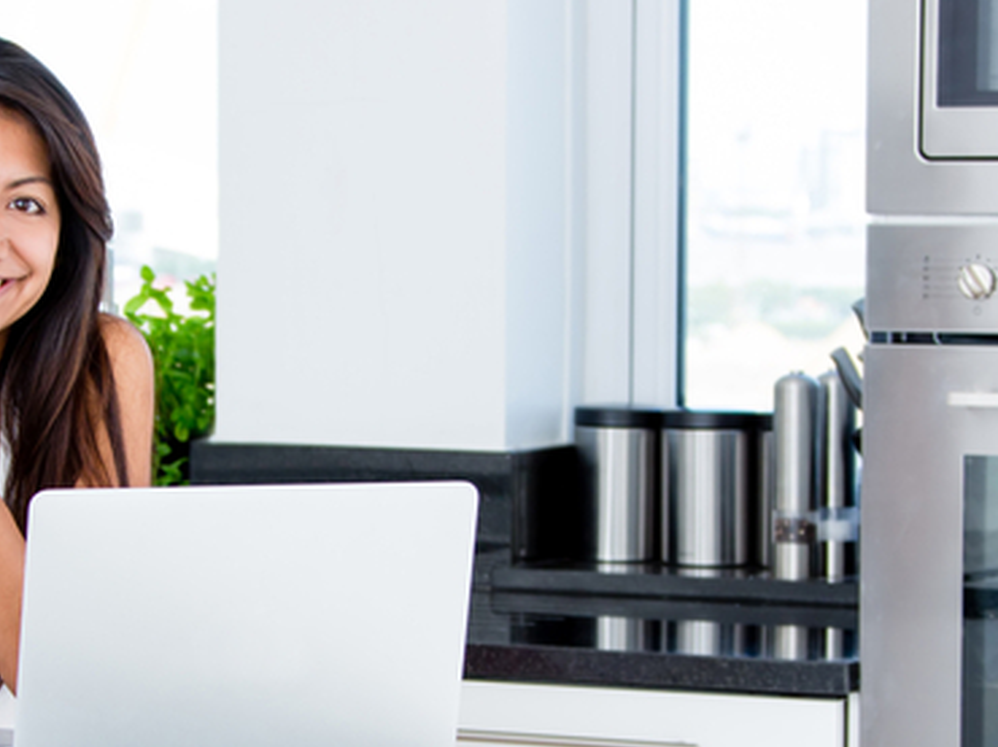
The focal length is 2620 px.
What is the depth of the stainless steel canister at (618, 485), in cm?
308.6
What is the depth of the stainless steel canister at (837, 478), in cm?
299.2
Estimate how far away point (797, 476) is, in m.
2.982
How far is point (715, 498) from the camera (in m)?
3.072
